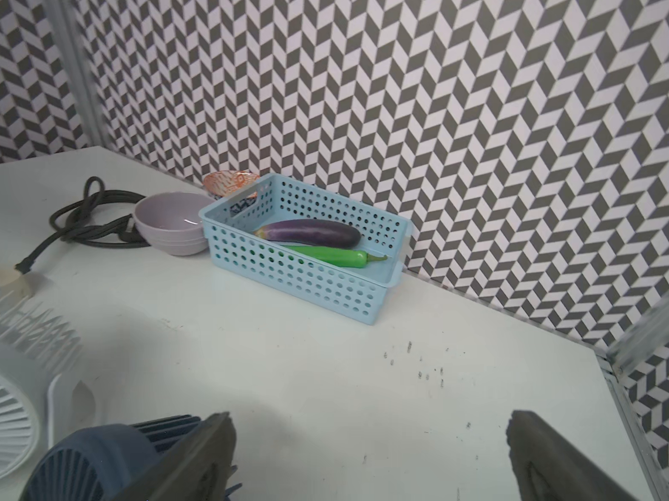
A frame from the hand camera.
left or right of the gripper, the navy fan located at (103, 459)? Left.
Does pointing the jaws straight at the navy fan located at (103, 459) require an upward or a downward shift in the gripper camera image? Down.
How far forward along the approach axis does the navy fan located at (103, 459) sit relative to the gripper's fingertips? Approximately 0.7 in.
